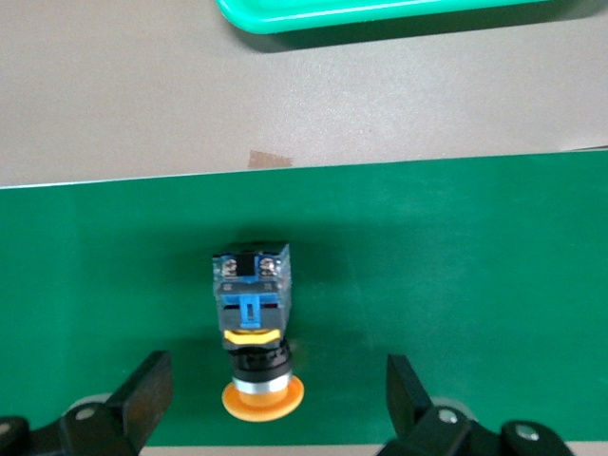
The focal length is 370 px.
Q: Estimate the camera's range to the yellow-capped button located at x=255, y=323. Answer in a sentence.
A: The yellow-capped button located at x=255, y=323 appears at a camera distance of 0.15 m.
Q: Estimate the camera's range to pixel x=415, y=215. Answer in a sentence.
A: Pixel x=415, y=215 appears at a camera distance of 0.18 m.
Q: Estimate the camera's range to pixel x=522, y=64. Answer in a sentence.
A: Pixel x=522, y=64 appears at a camera distance of 0.23 m.
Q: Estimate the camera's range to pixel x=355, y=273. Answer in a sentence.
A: Pixel x=355, y=273 appears at a camera distance of 0.18 m.
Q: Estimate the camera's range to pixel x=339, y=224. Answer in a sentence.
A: Pixel x=339, y=224 appears at a camera distance of 0.18 m.
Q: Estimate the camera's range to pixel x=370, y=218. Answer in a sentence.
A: Pixel x=370, y=218 appears at a camera distance of 0.18 m.
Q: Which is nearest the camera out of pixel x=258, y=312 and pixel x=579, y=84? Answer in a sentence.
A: Of pixel x=579, y=84 and pixel x=258, y=312, the one nearer the lens is pixel x=258, y=312.
